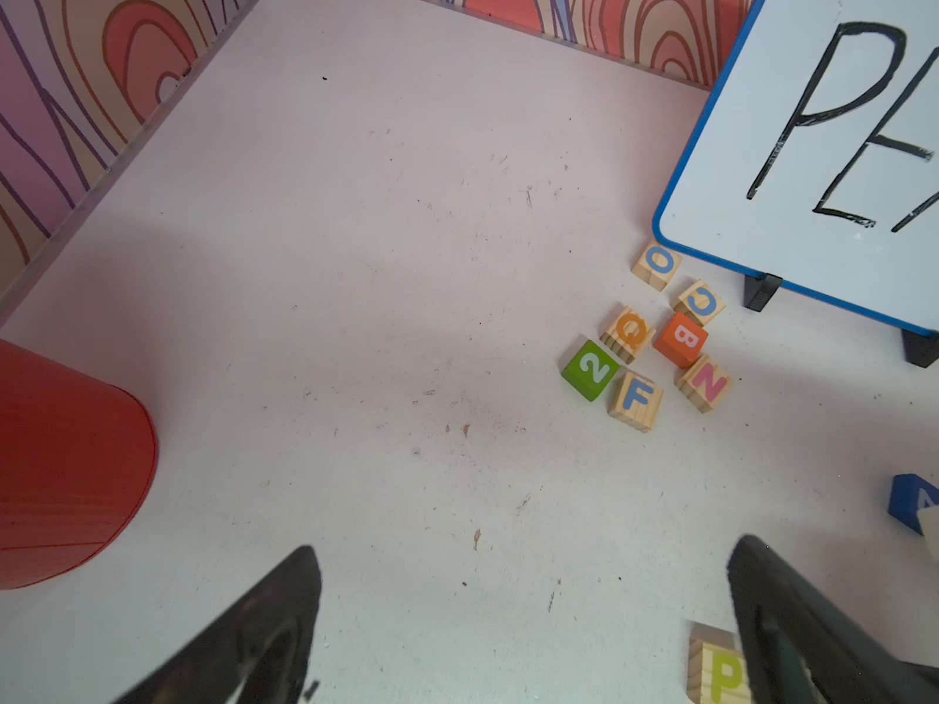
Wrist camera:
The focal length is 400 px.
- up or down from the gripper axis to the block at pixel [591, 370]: down
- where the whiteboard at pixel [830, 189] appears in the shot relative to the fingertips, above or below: above
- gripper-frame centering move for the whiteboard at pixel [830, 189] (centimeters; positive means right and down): [23.2, -5.4]
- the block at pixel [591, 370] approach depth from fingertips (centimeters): 18.2
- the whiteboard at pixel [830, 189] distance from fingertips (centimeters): 33.7
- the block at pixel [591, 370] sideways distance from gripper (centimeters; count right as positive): 5.9
